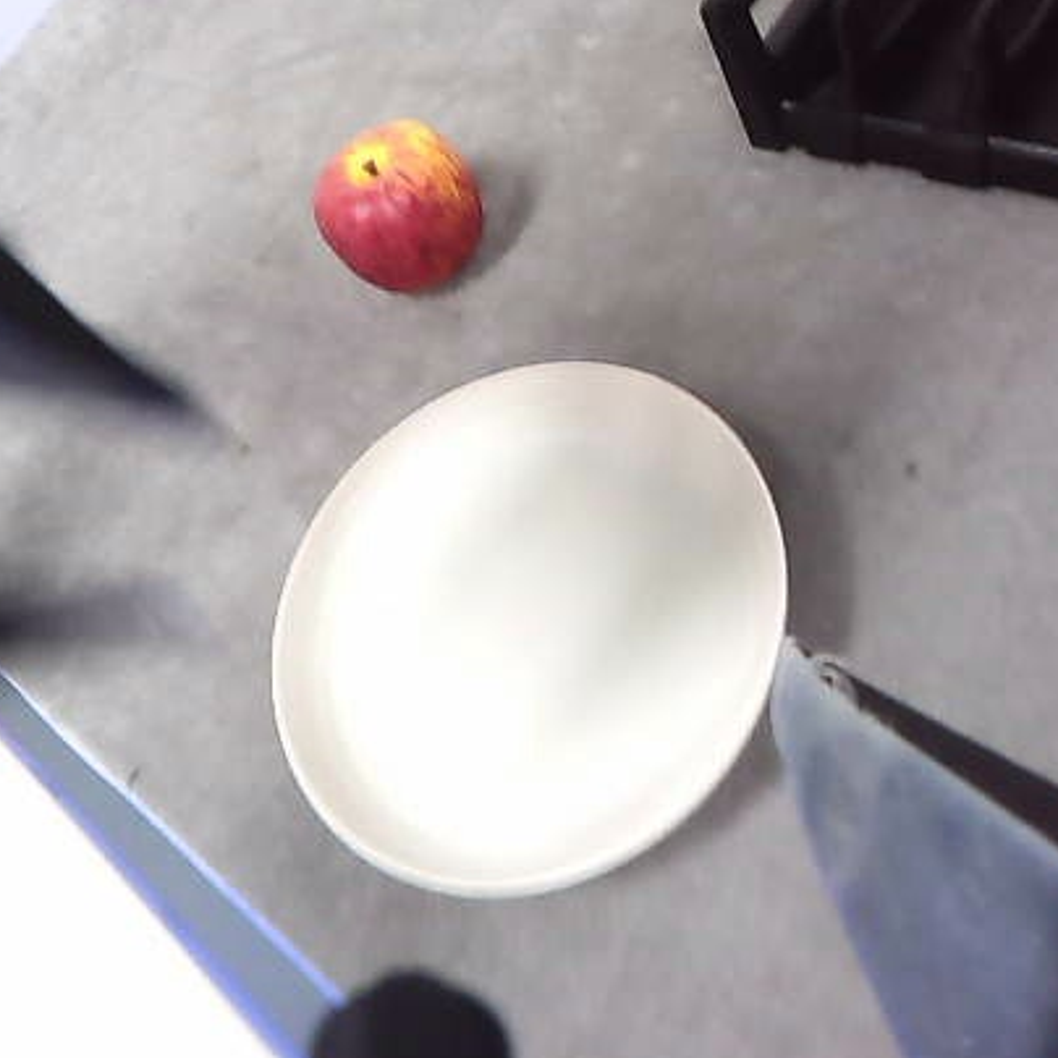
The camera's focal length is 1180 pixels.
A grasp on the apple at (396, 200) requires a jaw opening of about 0.076 m.
